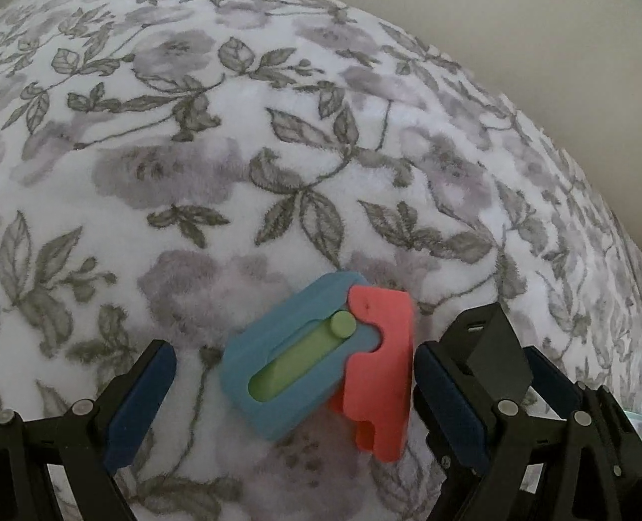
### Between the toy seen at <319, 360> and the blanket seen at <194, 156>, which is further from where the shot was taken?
The blanket.

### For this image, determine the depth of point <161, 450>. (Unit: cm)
Around 8.9 centimetres.

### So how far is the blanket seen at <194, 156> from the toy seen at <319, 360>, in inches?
Around 4.1 inches.

